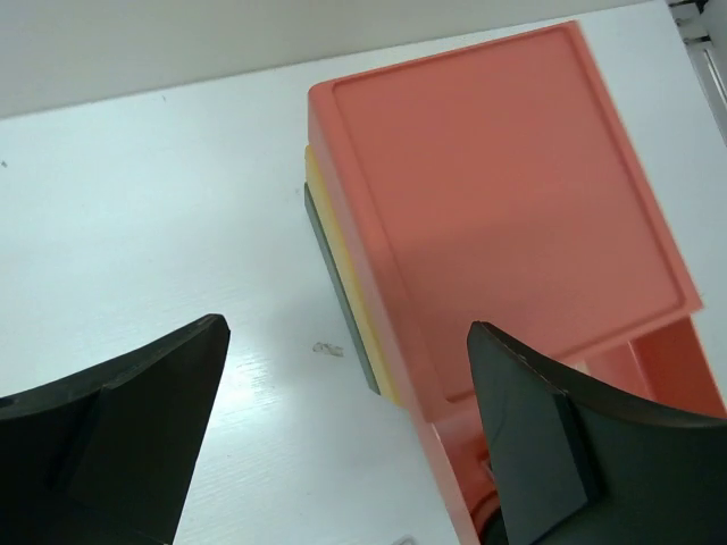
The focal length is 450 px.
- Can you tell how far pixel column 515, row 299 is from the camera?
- 25.5 cm
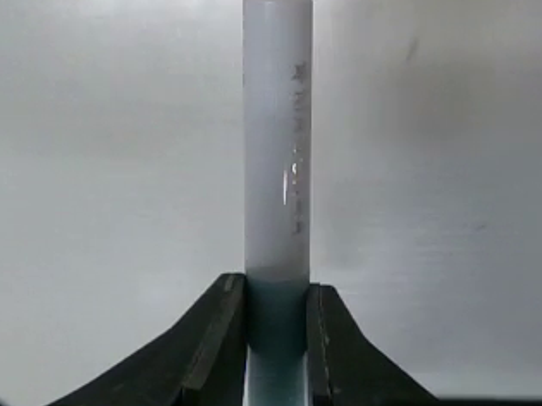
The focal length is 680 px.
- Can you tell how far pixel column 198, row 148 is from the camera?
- 21.7 cm
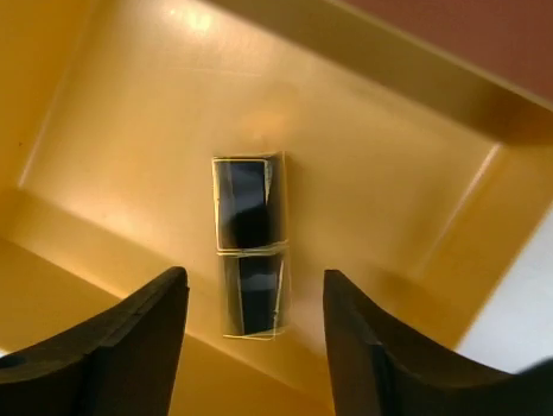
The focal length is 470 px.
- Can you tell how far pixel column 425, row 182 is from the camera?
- 19.3 cm
